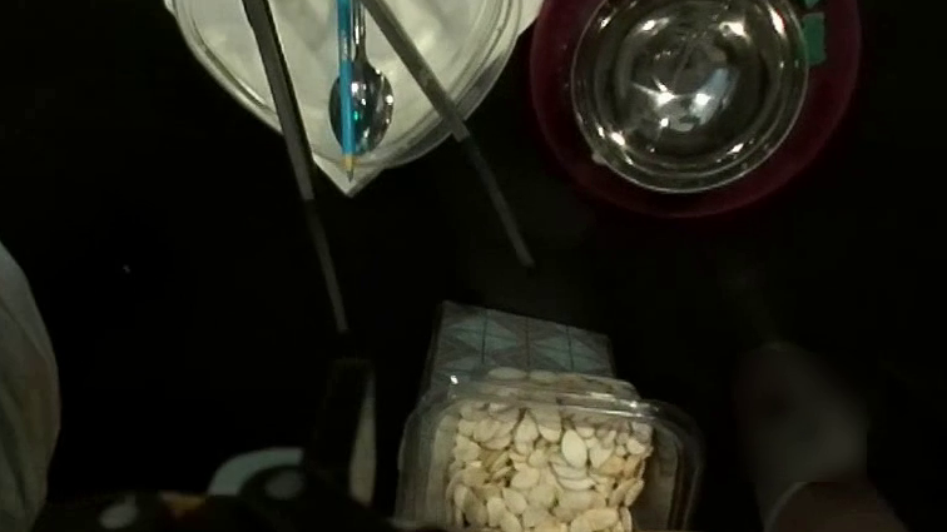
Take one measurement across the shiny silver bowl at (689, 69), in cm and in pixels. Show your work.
Actual size ~ 12.1 cm
Opposite edges: (571, 75), (807, 75)
Apparent size = 807 - 571 = 236 px
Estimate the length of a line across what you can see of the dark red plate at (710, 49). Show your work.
Actual size ~ 18.4 cm
Opposite edges: (530, 80), (860, 25)
Apparent size = sqrt((860 - 530)**2 + (80 - 25)**2) = 335 px
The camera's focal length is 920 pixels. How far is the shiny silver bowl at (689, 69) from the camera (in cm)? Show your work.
Distance from the camera = focal length * actual size / apparent size = 920 * 12.1 / 236 = 47.2 cm
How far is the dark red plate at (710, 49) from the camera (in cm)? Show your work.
Distance from the camera = focal length * actual size / apparent size = 920 * 18.4 / 335 = 50.5 cm
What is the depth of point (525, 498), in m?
0.49
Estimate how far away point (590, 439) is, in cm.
47.3
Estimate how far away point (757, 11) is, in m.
0.47
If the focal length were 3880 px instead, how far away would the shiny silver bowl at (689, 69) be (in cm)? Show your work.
Distance from the camera = focal length * actual size / apparent size = 3880 * 12.1 / 236 = 198.9 cm
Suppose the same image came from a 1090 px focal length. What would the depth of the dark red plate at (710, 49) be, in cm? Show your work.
Distance from the camera = focal length * actual size / apparent size = 1090 * 18.4 / 335 = 59.9 cm
